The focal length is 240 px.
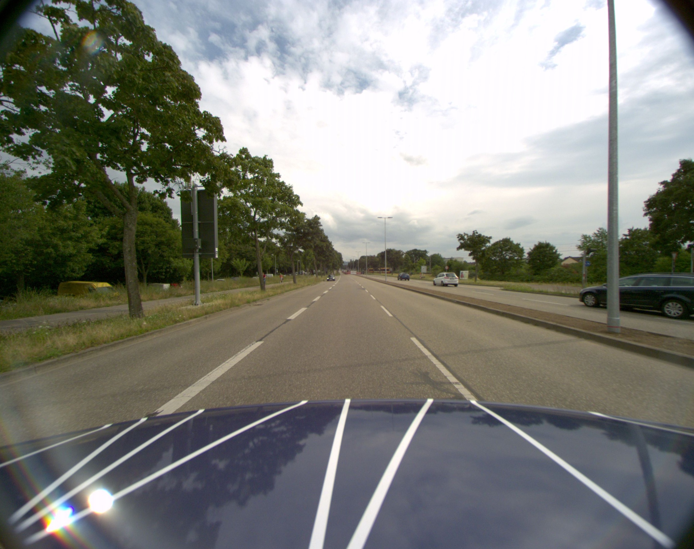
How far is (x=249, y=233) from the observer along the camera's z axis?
66.4 feet

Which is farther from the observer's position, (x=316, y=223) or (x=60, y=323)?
(x=316, y=223)

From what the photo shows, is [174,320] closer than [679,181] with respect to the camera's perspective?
Yes

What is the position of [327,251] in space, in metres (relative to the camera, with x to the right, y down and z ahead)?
(-4.91, -6.00, 57.61)

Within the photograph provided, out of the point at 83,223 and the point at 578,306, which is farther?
the point at 83,223

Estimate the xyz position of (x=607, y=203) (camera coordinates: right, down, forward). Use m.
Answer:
(5.48, -1.55, 5.15)

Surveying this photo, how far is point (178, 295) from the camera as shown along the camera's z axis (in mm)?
17049

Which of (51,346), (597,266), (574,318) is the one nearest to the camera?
(51,346)

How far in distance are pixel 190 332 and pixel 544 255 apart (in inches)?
2846

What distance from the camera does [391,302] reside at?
1220cm

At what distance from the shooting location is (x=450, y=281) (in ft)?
89.0

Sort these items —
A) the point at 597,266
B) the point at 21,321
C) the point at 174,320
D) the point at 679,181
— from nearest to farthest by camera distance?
1. the point at 174,320
2. the point at 21,321
3. the point at 679,181
4. the point at 597,266

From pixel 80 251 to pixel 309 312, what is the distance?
79.2 ft

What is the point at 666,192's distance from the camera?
19.4m

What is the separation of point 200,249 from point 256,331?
20.5 ft

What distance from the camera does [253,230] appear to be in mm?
19537

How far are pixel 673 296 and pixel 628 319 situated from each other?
66.7 inches

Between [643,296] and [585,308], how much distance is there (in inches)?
66.9

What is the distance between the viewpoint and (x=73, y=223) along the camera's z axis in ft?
68.4

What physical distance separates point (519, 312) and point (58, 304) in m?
19.8

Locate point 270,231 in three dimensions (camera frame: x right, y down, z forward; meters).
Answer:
(-6.85, -4.00, 21.34)

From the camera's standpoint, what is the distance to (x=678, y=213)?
61.3ft

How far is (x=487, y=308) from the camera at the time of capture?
8.96 m
